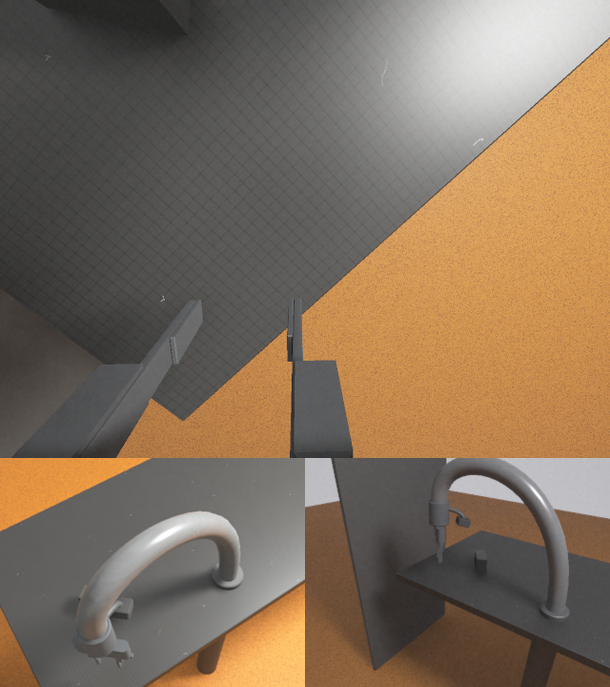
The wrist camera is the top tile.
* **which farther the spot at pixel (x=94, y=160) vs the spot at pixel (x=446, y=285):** the spot at pixel (x=446, y=285)
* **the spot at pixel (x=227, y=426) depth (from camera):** 121.2 centimetres
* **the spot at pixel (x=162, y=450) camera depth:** 122.5 centimetres
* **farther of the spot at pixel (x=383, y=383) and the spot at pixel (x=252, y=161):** the spot at pixel (x=383, y=383)
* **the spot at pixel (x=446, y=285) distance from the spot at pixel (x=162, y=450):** 136.8 centimetres
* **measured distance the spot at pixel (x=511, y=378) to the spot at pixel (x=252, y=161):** 152.2 centimetres
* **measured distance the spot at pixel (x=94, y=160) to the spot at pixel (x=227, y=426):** 134.7 centimetres
